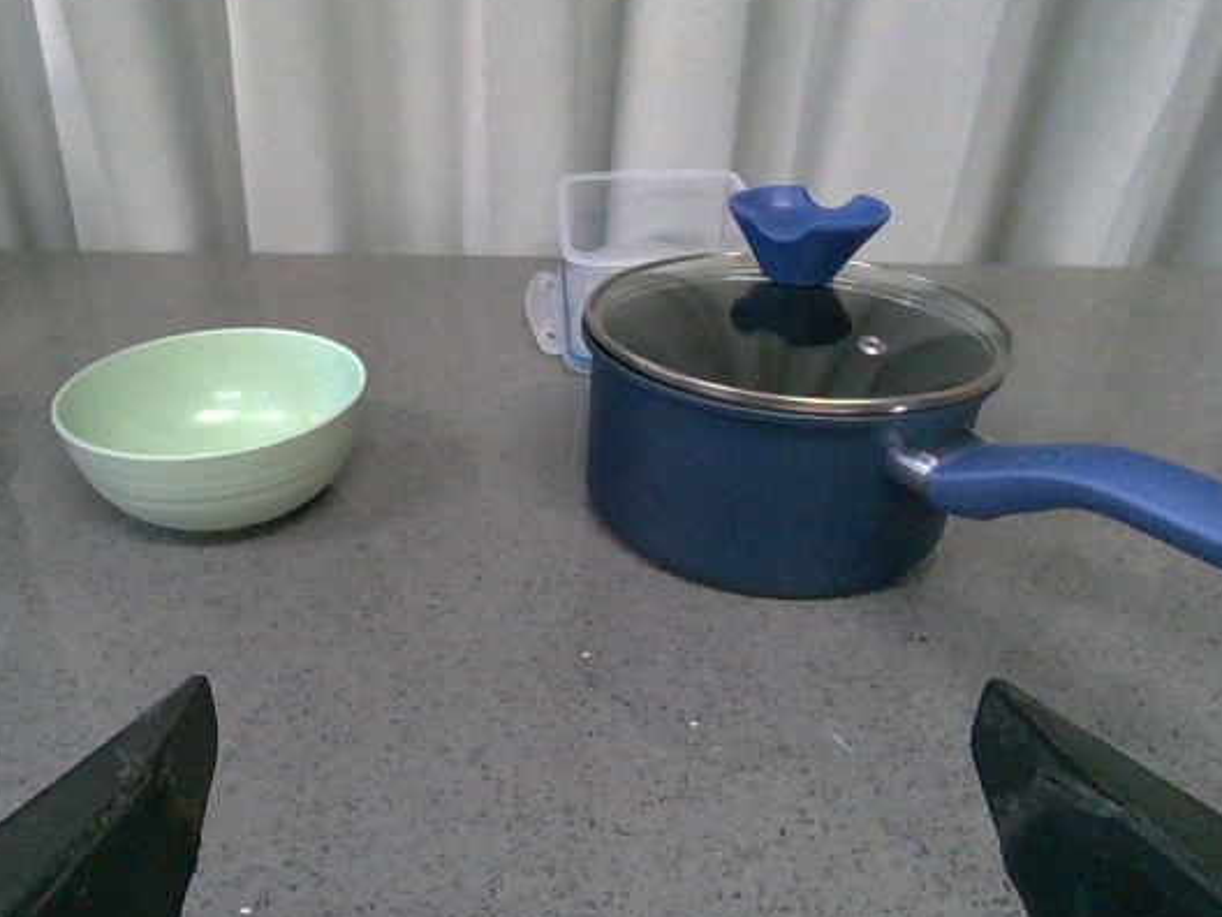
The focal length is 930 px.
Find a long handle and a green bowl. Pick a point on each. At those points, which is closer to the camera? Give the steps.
Long handle: pixel (980, 478), depth ≈ 29.4 cm
Green bowl: pixel (214, 427), depth ≈ 46.7 cm
Comparison: 29.4 < 46.7
Closer to the camera: long handle
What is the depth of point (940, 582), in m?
0.375
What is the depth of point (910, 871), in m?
0.257
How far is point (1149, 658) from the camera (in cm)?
33.5
